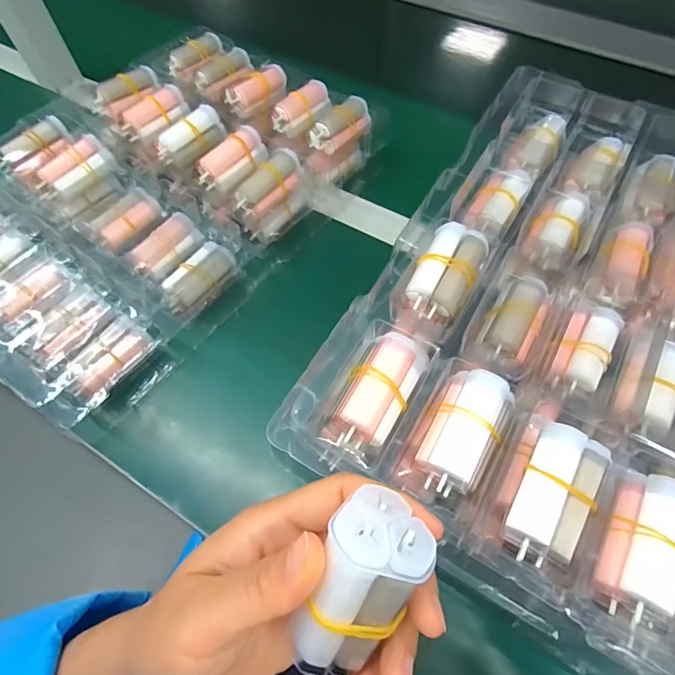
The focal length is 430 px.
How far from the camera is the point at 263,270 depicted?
1.322ft

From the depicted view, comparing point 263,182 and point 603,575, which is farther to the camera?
point 263,182

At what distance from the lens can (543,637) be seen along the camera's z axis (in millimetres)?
278

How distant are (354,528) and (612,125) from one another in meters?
0.42

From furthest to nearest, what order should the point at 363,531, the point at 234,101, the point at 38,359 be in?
the point at 234,101, the point at 38,359, the point at 363,531

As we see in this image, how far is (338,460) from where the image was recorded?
9.95 inches

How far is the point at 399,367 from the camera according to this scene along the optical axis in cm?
24.7

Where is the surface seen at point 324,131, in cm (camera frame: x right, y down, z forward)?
(-1.2, -19.3, 40.6)

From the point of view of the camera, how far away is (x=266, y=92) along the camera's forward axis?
1.453ft

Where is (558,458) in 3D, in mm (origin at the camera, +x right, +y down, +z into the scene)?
(113, 62, 222)

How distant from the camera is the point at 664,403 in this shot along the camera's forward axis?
10.71 inches

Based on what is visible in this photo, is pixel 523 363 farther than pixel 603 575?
Yes

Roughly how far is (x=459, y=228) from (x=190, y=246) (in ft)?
0.78

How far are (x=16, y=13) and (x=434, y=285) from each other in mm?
544

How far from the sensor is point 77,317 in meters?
0.34

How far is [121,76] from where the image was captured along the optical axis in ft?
1.41

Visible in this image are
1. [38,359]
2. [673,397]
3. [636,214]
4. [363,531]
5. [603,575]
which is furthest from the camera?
[636,214]

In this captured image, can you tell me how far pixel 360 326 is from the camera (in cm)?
27.5

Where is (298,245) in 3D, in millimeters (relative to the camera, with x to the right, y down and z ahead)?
(-37, -89, 418)

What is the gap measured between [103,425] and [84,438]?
0.57 inches

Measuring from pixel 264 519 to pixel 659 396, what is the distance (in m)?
0.26

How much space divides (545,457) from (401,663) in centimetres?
12.3

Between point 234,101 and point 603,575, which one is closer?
point 603,575
